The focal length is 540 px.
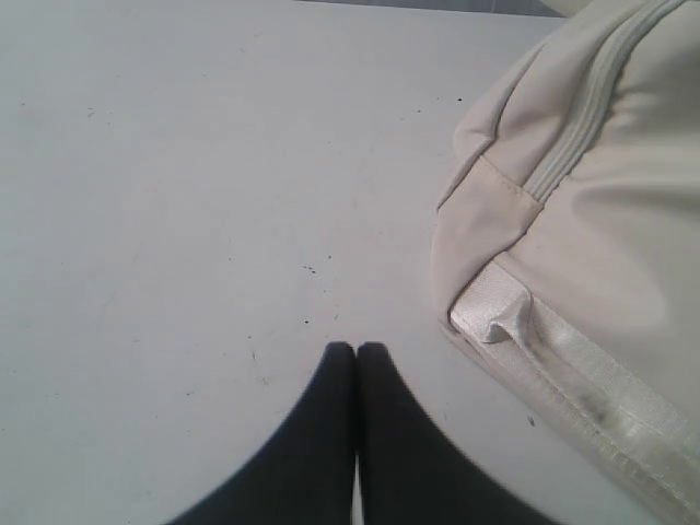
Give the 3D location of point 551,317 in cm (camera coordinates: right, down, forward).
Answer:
(9.0, 3.5, 23.9)

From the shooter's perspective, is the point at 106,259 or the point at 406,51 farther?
the point at 406,51

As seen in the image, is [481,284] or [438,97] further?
[438,97]

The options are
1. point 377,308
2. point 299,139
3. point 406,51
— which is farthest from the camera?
point 406,51

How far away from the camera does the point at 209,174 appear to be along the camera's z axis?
1.234ft

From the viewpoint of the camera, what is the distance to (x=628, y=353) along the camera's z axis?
0.22 metres

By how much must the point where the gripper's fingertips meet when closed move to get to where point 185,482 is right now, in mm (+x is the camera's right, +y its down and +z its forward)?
(-69, 69, 105)

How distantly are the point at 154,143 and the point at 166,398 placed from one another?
21.5cm

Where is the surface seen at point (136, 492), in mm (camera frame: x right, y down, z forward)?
(-86, 103, 221)

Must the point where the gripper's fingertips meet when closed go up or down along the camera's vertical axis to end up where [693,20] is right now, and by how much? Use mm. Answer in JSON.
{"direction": "up", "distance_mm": 106}

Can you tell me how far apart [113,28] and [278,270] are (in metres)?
0.38

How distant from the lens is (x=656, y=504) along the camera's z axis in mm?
217

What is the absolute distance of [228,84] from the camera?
477 mm

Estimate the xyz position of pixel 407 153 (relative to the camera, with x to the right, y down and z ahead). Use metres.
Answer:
(0.045, -0.065, 0.410)

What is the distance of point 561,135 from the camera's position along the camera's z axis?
0.825ft

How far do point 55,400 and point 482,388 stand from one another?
0.20 m

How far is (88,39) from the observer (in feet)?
1.73

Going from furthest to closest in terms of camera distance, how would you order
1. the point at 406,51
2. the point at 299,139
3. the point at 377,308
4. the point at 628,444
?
the point at 406,51 > the point at 299,139 > the point at 377,308 > the point at 628,444

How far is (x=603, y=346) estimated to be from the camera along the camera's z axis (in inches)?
8.81

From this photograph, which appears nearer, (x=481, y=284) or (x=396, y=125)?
(x=481, y=284)

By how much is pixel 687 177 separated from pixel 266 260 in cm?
21.2

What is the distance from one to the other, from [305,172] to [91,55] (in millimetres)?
265

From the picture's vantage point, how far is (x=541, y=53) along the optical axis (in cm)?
24.6

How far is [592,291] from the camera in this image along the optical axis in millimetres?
233

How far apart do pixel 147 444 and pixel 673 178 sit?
0.807 ft

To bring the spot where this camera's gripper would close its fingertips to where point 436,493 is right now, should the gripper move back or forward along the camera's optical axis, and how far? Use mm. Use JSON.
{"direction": "back", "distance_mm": 55}

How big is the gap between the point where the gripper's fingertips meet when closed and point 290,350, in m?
0.16
